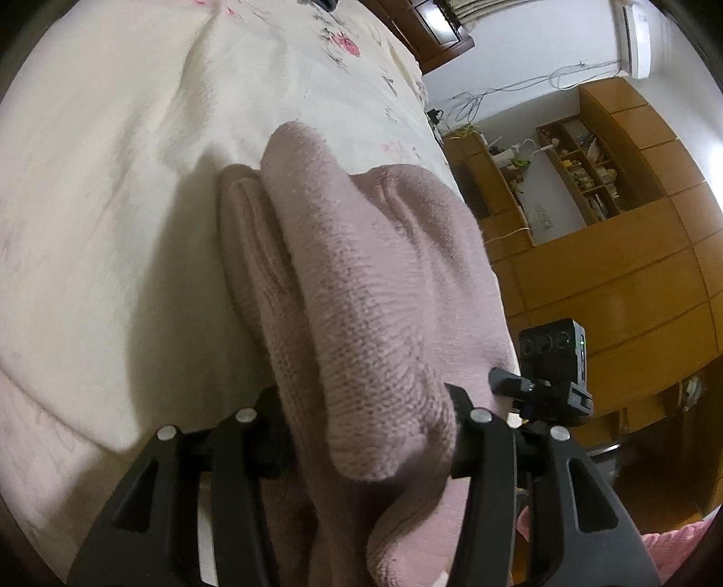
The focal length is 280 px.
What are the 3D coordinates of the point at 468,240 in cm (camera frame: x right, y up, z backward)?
(6.9, 3.7, -17.0)

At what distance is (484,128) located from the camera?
1852 millimetres

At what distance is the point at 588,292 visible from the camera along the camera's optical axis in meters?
1.19

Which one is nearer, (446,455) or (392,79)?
(446,455)

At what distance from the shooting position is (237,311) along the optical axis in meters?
0.11

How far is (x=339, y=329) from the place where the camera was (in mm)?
71

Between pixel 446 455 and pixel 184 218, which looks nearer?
pixel 446 455

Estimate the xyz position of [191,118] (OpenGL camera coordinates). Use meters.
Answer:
(-0.092, 0.096, -0.104)

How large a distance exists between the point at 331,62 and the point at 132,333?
484 mm

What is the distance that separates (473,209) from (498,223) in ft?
0.72

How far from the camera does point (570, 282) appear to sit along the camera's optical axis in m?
1.28

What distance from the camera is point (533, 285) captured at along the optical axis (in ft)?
4.71

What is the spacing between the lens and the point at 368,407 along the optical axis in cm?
6.4

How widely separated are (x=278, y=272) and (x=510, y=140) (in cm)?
267.1

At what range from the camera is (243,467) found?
0.187ft

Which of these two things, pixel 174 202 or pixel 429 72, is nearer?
pixel 174 202

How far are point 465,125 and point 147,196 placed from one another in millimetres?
2426

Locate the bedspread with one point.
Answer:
(113, 203)
